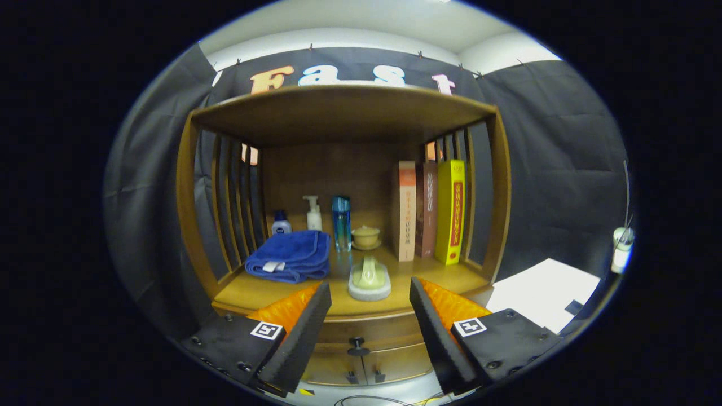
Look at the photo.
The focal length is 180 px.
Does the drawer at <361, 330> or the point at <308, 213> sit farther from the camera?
point at <308, 213>
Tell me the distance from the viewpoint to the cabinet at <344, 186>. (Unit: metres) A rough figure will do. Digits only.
0.58
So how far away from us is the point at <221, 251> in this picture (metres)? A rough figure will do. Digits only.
0.31
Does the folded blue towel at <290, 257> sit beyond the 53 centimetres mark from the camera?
No.
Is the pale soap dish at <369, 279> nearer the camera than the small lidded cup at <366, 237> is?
Yes.
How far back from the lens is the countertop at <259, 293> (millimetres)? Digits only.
287
